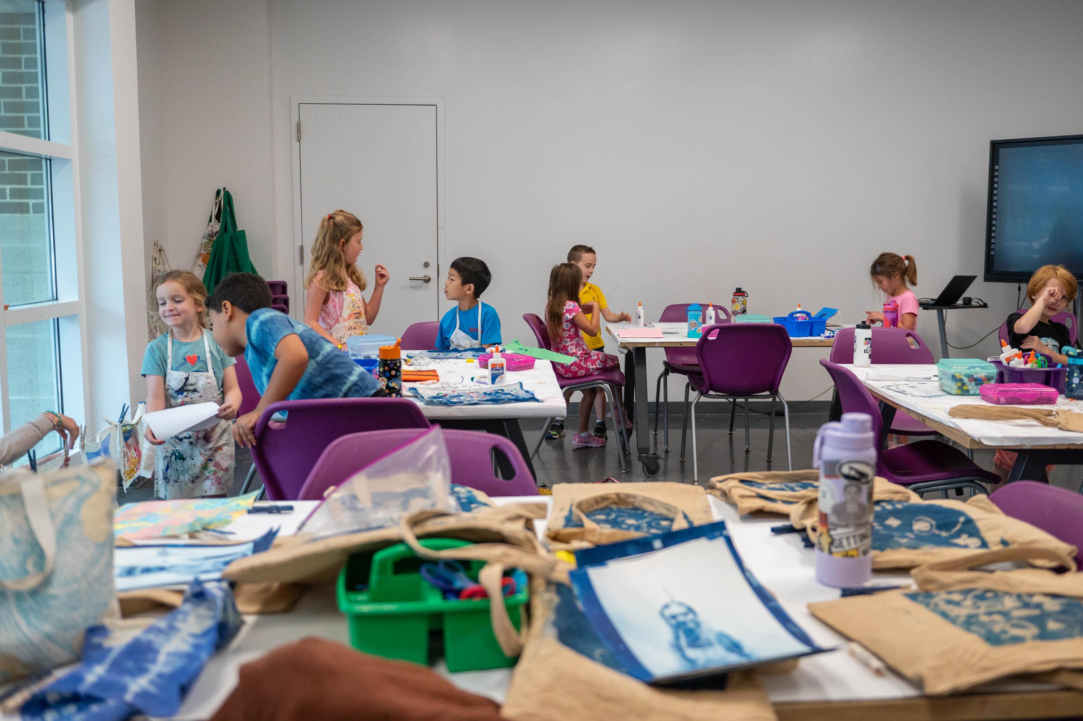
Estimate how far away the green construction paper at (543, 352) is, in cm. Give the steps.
Endpoints: (504, 344), (574, 361)
Real span ≈ 30.5 cm
Span in the image = √((574 − 504)² + (361 − 344)²) = 72 px
Focal length ≈ 830 px
Distance from the camera = focal length × real span / span in the image = 830 × 30.5 / 72 = 351.6 cm
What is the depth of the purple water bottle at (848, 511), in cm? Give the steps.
Endpoints: (845, 413), (844, 588)
Real span ≈ 23.8 cm
Span in the image = √((845 − 844)² + (588 − 413)²) = 175 px
Distance from the camera = focal length × real span / span in the image = 830 × 23.8 / 175 = 112.9 cm
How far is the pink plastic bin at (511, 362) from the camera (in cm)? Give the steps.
Endpoints: (477, 360), (535, 362)
Real span ≈ 23.4 cm
Span in the image = √((535 − 477)² + (362 − 360)²) = 58 px
Distance from the camera = focal length × real span / span in the image = 830 × 23.4 / 58 = 334.9 cm
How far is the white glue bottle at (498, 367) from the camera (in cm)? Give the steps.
Endpoints: (497, 344), (497, 384)
Real span ≈ 14.5 cm
Span in the image = 384 − 344 = 40 px
Distance from the camera = focal length × real span / span in the image = 830 × 14.5 / 40 = 300.9 cm
